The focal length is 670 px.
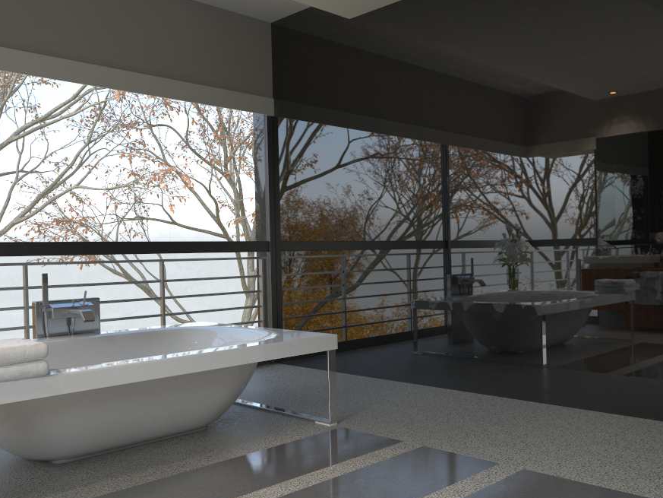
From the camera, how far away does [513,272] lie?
4.30 meters

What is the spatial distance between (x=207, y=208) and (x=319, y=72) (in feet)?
44.4

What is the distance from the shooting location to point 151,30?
5.11 meters

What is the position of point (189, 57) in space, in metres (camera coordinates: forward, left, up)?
(5.35, 1.12, 1.51)

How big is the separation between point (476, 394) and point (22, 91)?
4.82 meters

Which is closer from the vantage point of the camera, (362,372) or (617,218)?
(617,218)

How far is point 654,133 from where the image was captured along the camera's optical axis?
3.69 m

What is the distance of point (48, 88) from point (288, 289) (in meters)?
2.99

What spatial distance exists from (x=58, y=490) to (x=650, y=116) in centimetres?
348

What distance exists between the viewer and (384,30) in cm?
503

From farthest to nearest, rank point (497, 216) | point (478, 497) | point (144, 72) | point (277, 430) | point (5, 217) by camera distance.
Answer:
point (5, 217), point (144, 72), point (497, 216), point (277, 430), point (478, 497)

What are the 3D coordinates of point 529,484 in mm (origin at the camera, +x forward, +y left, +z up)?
(2724, -804, -955)

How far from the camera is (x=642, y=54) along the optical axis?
3.73 m

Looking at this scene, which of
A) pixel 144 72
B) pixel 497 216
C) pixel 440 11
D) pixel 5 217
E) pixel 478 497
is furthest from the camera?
pixel 5 217

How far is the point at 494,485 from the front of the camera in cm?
272

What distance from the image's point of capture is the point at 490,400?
14.1 ft

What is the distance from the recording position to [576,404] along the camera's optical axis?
402cm

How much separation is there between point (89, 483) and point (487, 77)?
11.0ft

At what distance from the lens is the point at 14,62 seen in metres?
4.38

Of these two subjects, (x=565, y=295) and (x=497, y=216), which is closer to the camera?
(x=565, y=295)

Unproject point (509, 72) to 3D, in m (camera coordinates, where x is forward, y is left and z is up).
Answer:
(4.30, -1.13, 1.12)

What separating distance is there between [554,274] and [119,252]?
3.02 m

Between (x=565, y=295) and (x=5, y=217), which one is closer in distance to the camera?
(x=565, y=295)
